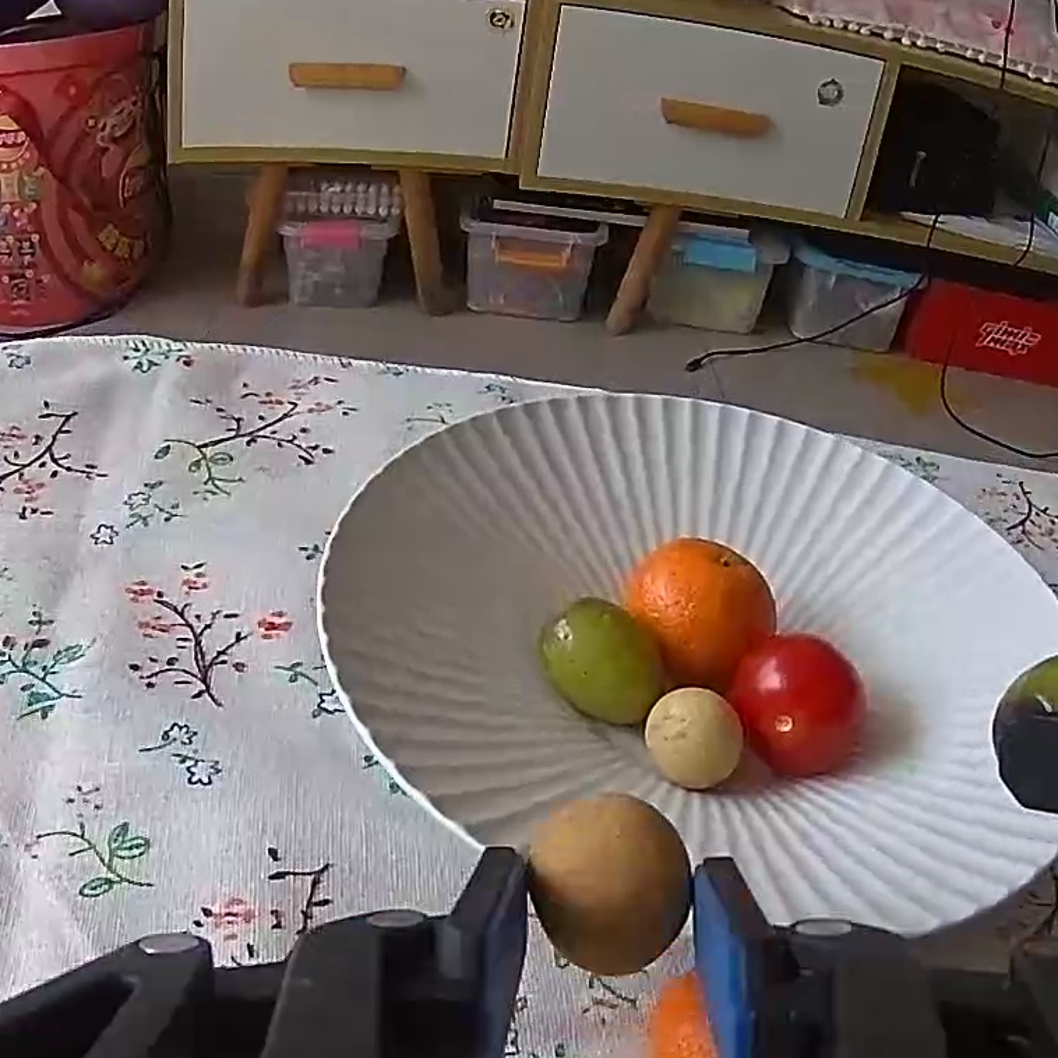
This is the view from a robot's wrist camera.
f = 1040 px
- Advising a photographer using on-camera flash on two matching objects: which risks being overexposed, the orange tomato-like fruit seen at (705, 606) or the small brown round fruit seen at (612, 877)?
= the small brown round fruit
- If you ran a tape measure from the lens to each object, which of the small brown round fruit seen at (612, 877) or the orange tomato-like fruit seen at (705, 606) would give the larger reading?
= the orange tomato-like fruit
